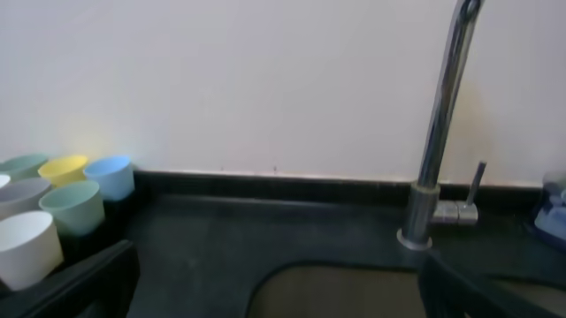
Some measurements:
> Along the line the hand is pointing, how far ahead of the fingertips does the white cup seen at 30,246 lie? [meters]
~0.171 meters
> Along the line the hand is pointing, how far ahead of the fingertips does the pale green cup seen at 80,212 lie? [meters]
~0.244 meters
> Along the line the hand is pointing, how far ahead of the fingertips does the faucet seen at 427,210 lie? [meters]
~0.243 meters
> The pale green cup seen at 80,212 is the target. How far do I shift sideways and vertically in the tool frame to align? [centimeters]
Left: 28.9 centimeters and down: 18.1 centimeters
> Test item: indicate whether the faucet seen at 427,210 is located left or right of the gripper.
Right
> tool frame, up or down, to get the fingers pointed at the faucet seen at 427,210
Down
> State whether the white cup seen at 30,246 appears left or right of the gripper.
Left
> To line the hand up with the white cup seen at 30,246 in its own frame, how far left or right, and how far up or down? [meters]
Left: 0.298 meters and down: 0.173 meters
